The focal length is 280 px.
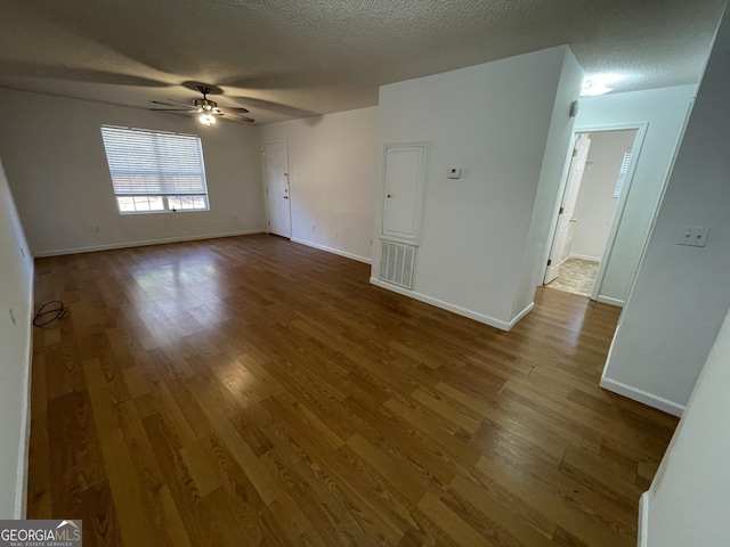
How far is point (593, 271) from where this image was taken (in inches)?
197

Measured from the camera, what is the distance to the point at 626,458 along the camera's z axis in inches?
60.6

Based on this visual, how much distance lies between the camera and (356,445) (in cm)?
156

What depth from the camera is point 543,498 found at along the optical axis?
1325mm

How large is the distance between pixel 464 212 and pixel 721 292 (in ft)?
5.94

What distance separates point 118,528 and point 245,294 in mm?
2481

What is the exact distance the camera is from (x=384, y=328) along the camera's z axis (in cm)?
280

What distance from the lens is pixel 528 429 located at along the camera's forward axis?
5.62 feet

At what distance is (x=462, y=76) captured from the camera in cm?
266

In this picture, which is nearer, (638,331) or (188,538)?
(188,538)

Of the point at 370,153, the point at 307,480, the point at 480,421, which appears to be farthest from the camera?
the point at 370,153

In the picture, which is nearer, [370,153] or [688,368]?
[688,368]

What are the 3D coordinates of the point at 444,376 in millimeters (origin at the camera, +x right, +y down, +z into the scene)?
(606, 789, 2141)

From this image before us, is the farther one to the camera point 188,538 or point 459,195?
point 459,195

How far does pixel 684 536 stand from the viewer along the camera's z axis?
34.4 inches

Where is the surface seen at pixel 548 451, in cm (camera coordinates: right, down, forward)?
(103, 100, 157)

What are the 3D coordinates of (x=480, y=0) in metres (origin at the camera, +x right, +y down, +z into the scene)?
(0.70, -1.66, 1.70)

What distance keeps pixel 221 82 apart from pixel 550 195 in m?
3.93

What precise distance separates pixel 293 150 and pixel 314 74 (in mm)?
2902

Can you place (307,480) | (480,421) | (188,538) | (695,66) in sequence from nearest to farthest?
(188,538) → (307,480) → (480,421) → (695,66)

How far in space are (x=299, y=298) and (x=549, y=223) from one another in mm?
2983

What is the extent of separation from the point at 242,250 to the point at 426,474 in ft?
16.7

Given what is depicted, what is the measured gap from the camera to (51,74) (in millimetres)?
3246
